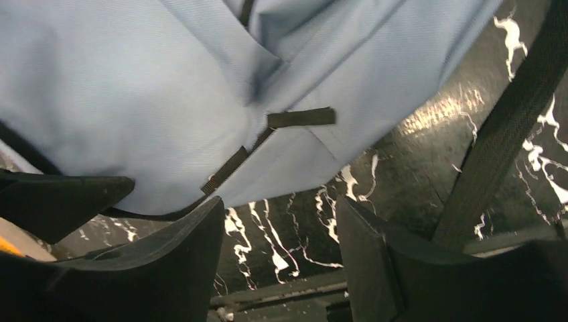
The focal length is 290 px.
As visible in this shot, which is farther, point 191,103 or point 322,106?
point 191,103

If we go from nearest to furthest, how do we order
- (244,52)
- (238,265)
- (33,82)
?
(244,52) < (33,82) < (238,265)

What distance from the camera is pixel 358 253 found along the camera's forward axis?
0.11m

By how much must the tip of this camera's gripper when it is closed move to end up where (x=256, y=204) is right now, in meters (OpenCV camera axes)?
(-0.025, 0.020, 0.129)

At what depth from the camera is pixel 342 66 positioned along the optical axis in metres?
0.18

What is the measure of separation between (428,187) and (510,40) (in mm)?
110

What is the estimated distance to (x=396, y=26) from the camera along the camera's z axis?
0.17 metres

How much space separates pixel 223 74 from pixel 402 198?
170mm

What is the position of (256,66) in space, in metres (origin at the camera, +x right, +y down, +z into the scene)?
(-0.018, -0.062, 0.186)

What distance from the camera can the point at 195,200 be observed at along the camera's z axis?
9.81 inches

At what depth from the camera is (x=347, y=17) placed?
0.564 feet

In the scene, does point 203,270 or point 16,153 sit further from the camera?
point 16,153

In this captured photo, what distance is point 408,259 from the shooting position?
0.216ft

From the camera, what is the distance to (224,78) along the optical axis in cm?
21.2

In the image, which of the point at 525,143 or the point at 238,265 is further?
the point at 238,265

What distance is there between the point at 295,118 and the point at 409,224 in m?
0.13

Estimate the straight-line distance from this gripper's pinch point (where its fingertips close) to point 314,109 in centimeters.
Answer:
7.4

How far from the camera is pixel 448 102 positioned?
20.2 centimetres

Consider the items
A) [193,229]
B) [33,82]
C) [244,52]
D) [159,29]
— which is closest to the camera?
[193,229]

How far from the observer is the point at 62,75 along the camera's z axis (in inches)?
9.37

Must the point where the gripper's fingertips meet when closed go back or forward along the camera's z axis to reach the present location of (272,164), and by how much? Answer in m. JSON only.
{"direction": "forward", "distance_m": 0.066}

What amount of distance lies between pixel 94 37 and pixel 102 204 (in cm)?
13.6

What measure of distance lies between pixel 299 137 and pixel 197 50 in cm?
9.8

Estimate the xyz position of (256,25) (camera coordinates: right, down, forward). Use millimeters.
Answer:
(-17, -82, 170)

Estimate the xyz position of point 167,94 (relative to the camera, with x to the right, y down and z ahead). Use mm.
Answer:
(-92, -54, 227)

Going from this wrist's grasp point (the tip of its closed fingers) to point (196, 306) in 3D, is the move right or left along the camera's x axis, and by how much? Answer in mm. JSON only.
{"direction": "left", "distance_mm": 29}

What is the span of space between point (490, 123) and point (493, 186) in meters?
0.05
